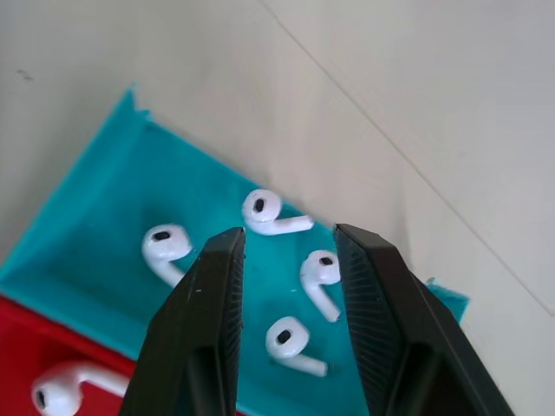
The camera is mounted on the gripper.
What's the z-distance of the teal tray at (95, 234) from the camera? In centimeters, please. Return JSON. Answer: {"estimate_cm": 13.1}
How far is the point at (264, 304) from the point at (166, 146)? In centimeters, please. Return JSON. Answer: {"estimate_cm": 8.0}
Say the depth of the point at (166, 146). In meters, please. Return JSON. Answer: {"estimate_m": 0.143}
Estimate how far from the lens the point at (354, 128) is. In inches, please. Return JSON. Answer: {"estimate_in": 6.7}
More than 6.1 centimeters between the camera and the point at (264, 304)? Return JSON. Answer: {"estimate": true}
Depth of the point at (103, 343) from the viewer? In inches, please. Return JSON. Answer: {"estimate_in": 4.5}
